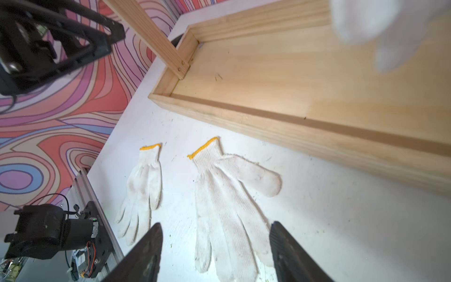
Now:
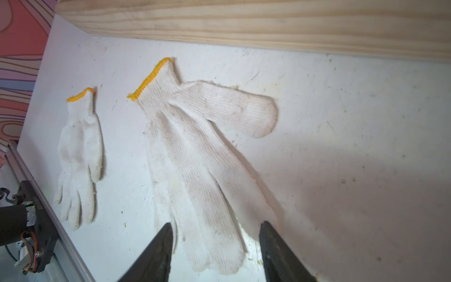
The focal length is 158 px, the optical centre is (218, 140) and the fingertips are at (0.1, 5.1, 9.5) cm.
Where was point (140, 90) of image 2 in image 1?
[195, 153]
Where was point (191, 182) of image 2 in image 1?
[224, 220]
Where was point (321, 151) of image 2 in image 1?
[305, 211]
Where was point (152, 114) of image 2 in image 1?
[202, 170]
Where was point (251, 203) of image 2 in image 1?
[263, 238]
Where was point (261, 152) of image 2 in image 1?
[270, 206]
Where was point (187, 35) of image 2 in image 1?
[230, 127]
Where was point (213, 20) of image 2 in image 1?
[247, 129]
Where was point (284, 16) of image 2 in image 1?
[285, 137]
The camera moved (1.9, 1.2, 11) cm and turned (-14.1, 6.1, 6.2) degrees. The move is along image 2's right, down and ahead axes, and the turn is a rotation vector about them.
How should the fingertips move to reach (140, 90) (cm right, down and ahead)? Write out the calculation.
Match in image 1: (195, 153)
Lens distortion: small
Corrected for the turn = (195, 153) rotated by (14.1, -6.1, -6.2) degrees = (177, 117)
Disparity in x = 177 − 140 = 37 px
Pixels from centre = 177 − 218 = -41 px
Depth = (focal length × move right − pixels from centre × move ahead) / disparity = (158 × 1.9 − (-41) × 11) / 37 = (300.2 − (-451)) / 37 = 751.2 / 37 = 20.3 cm
Right of the camera ≈ -10.0 cm
Down from the camera ≈ -6.0 cm
Offset = (right, down, depth) − fingertips = (-10.0, -6.0, 20.3) − (0.1, 5.1, 9.5) = (-10.1, -11.1, 10.8) cm
Would closing now pinch that exact spot? no
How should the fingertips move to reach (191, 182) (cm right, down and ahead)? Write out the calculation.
Match in image 1: (224, 220)
Lens distortion: small
Corrected for the turn = (224, 220) rotated by (14.1, -6.1, -6.2) degrees = (213, 176)
Disparity in x = 213 − 191 = 22 px
Pixels from centre = 213 − 218 = -5 px
Depth = (focal length × move right − pixels from centre × move ahead) / disparity = (158 × 1.9 − (-5) × 11) / 22 = (300.2 − (-55)) / 22 = 355.2 / 22 = 16.1 cm
Right of the camera ≈ -2.7 cm
Down from the camera ≈ 4.0 cm
Offset = (right, down, depth) − fingertips = (-2.7, 4.0, 16.1) − (0.1, 5.1, 9.5) = (-2.8, -1.1, 6.6) cm
Would closing now pinch that exact spot? no
